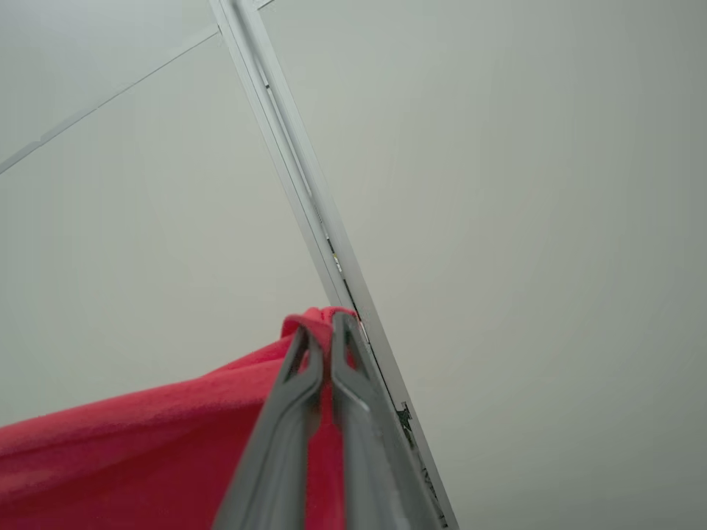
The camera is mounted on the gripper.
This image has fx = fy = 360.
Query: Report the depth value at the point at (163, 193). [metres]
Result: Maybe 0.648 metres.
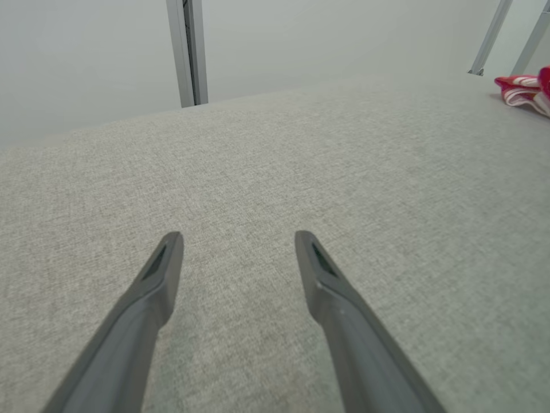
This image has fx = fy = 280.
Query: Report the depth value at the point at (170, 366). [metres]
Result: Maybe 0.092 metres.
